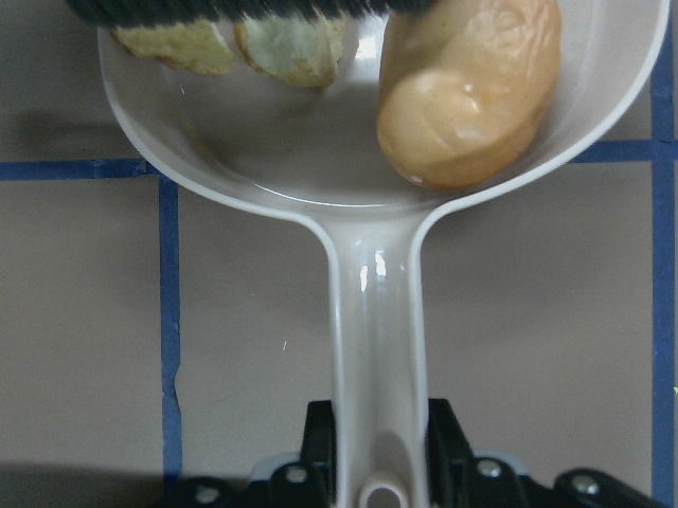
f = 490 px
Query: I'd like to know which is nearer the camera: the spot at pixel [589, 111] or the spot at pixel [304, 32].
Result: The spot at pixel [589, 111], it seems.
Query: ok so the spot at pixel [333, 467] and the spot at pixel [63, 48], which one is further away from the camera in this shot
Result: My answer is the spot at pixel [63, 48].
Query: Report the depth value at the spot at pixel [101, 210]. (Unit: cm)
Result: Around 25.5 cm.
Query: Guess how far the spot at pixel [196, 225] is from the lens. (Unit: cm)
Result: I'd say 25.0 cm.
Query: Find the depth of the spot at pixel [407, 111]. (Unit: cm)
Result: It's roughly 18.1 cm from the lens.
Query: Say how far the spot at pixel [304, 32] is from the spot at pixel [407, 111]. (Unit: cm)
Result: Straight line: 7.6 cm.
